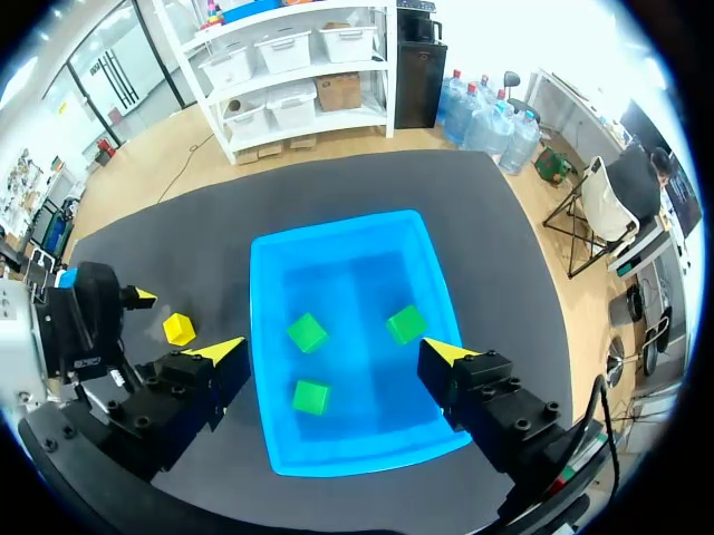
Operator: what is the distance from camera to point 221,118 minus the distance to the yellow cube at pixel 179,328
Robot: 89.5 cm
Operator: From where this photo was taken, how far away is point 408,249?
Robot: 25.2 cm
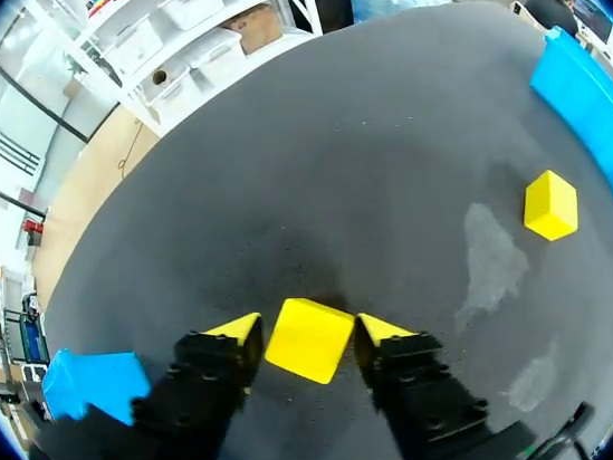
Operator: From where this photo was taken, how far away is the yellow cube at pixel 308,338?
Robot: 8.9 cm
